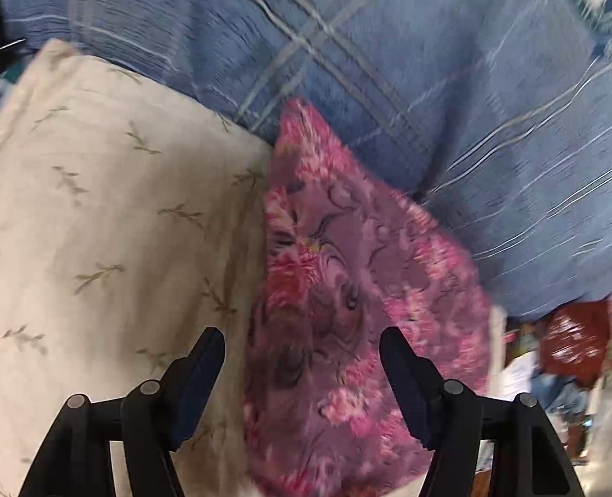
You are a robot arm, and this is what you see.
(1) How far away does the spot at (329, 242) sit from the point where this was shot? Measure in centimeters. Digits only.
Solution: 14.6
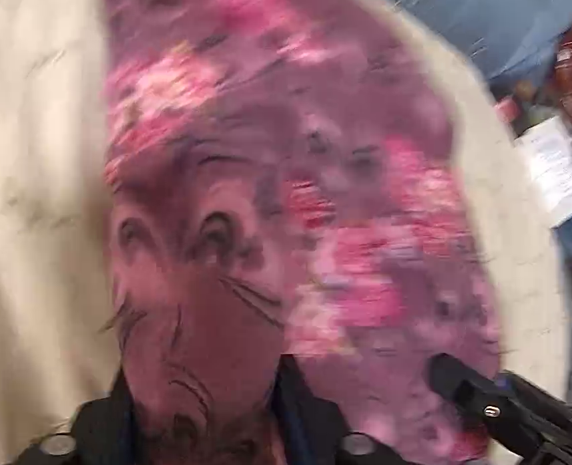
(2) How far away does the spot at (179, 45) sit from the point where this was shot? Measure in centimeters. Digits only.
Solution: 11.9
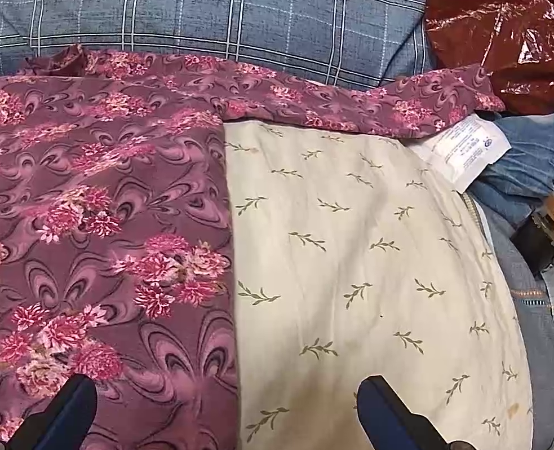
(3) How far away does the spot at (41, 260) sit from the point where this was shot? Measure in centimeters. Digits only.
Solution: 17.8
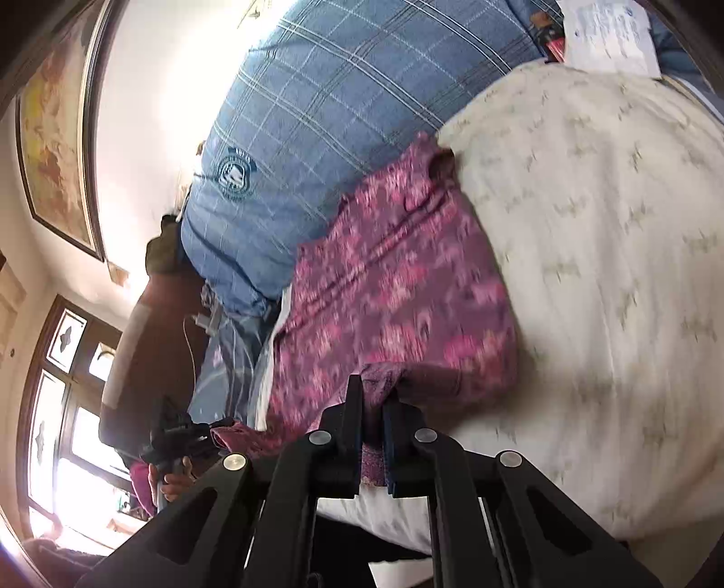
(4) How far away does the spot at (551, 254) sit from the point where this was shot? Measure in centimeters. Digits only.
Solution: 15.0
